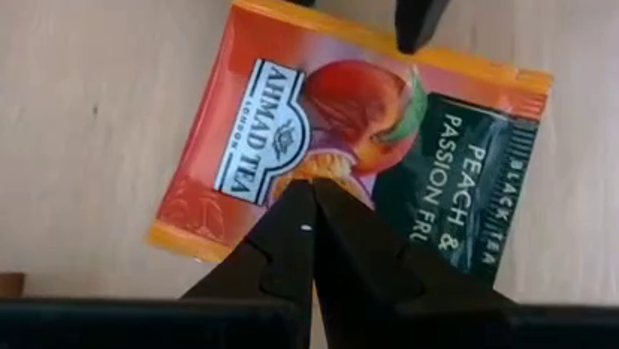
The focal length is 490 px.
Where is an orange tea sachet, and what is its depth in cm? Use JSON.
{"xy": [328, 107], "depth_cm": 11.4}
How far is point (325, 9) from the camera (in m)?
0.128
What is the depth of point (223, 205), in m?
0.112
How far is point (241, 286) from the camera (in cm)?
6.1
